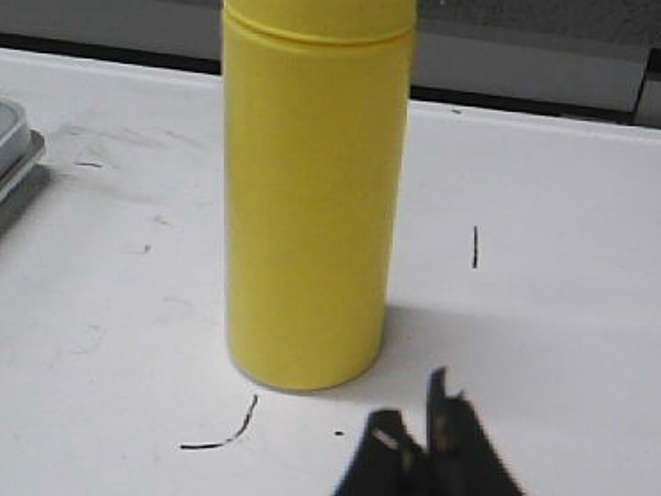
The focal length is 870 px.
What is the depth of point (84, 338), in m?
0.35
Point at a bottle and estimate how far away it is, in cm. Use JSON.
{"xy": [315, 168], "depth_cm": 28.3}
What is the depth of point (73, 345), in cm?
34.9
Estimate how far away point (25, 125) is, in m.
0.43
